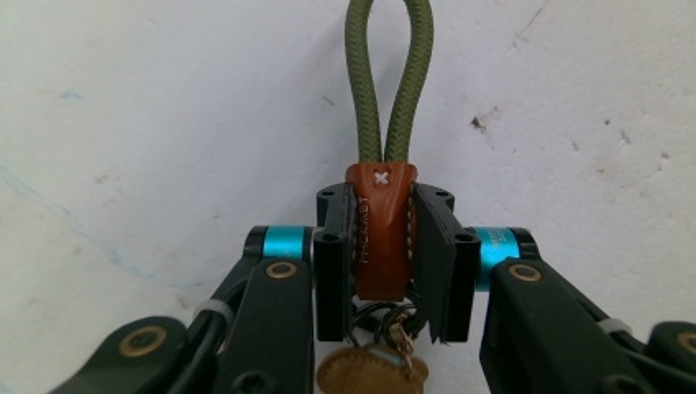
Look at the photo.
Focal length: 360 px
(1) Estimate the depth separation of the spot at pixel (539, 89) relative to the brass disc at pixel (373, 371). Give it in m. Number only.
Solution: 0.046
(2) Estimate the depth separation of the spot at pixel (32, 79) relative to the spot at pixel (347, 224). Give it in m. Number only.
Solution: 0.049
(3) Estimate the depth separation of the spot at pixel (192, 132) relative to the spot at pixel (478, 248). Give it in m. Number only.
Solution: 0.059
